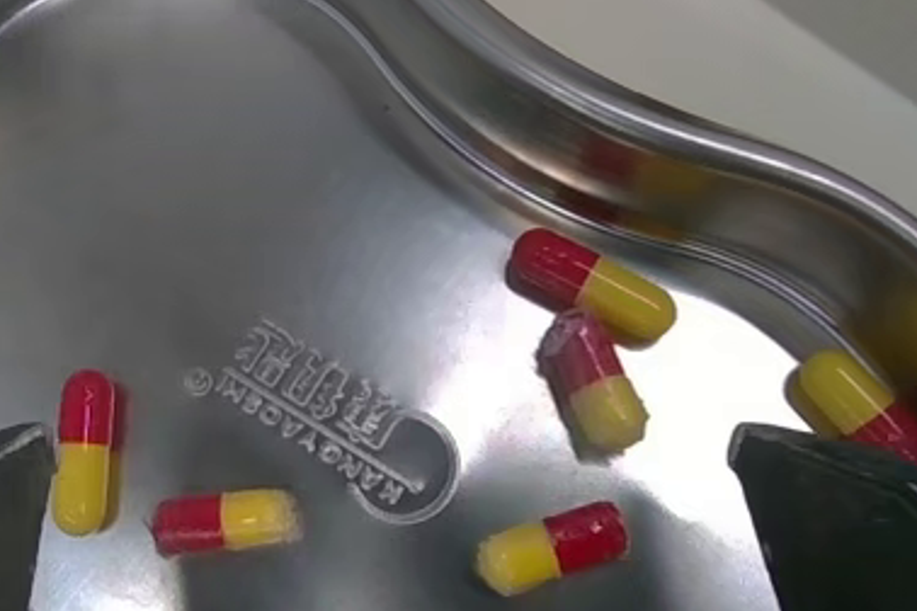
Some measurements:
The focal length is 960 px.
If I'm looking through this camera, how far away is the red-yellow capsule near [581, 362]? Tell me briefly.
The camera is separated from the red-yellow capsule near [581, 362] by 0.12 meters.

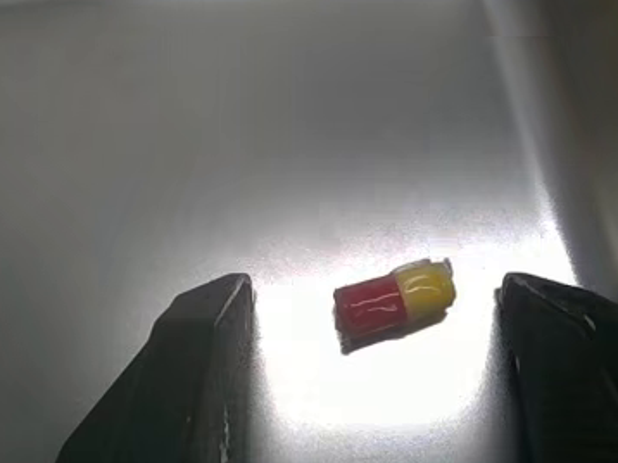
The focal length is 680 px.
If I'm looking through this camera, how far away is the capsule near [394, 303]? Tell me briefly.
The camera is separated from the capsule near [394, 303] by 0.10 meters.

